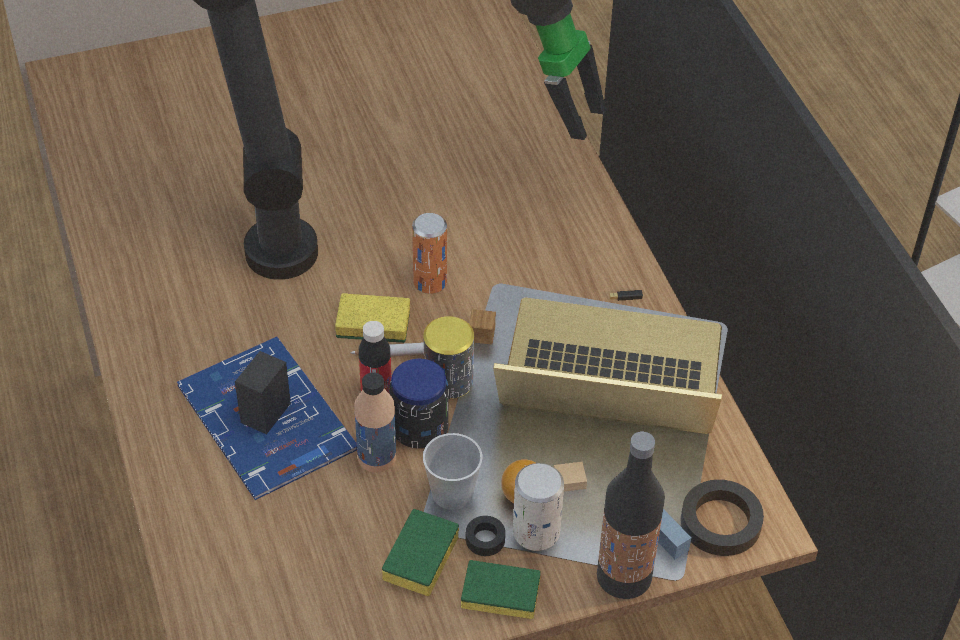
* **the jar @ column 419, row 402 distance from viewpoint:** 2.40 m.
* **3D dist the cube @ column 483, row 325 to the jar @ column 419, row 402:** 0.24 m.
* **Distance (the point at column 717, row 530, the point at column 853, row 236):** 0.54 m.
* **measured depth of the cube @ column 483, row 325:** 2.59 m.
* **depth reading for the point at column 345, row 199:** 2.82 m.
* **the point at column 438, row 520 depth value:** 2.36 m.
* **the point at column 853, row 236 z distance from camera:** 2.63 m.
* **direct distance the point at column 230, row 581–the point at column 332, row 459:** 0.24 m.
